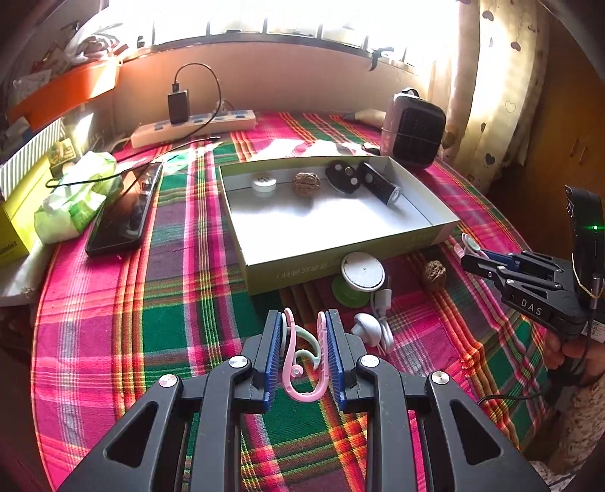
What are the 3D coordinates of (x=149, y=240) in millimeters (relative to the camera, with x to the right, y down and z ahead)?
(-152, -17, 195)

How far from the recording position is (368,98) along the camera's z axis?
549 mm

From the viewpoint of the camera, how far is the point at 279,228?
0.734ft

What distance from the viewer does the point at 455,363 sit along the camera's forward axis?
0.497 ft

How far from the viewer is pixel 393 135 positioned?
33.2 centimetres

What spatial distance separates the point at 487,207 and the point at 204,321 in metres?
0.516

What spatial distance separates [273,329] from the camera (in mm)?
98

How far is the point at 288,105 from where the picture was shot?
0.521 m

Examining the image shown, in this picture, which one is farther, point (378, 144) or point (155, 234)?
point (378, 144)

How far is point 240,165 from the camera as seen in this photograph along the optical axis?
0.237 meters

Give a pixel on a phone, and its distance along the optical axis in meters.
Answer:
[120,212], 0.203 meters

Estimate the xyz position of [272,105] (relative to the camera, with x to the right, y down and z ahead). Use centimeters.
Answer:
(-7.8, -39.4, 50.9)

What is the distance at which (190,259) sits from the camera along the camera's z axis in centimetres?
18.9

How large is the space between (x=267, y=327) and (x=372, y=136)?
1.703ft

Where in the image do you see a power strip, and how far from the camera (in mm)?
(193, 127), 355 mm

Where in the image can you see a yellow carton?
(19, 220)

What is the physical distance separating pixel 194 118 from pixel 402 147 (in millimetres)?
402

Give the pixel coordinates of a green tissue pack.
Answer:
(75, 201)

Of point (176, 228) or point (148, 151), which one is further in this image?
point (148, 151)

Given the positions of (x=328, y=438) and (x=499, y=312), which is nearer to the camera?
(x=328, y=438)

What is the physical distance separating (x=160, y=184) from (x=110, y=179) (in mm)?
82
